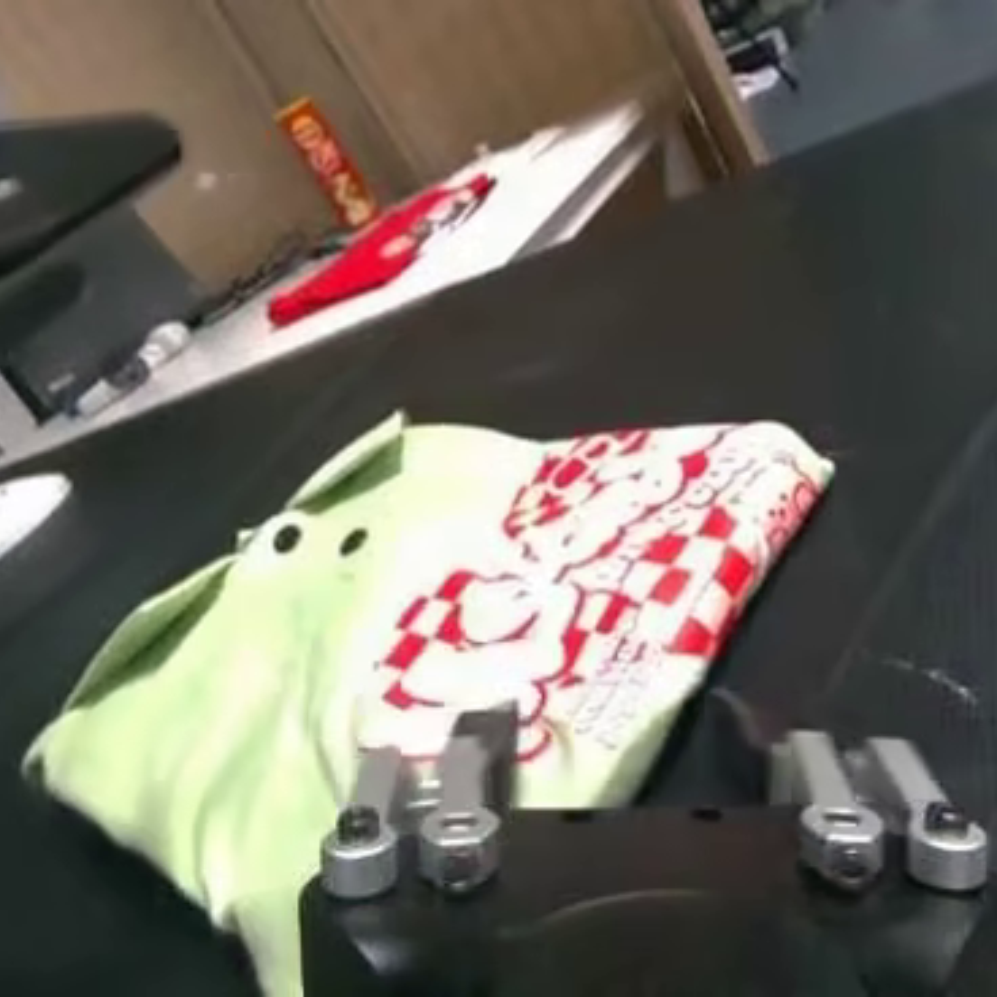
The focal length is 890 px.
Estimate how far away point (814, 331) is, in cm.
38.2
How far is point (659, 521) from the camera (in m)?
0.288
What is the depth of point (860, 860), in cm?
14.8
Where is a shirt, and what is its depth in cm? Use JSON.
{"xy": [277, 678], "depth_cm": 30.8}
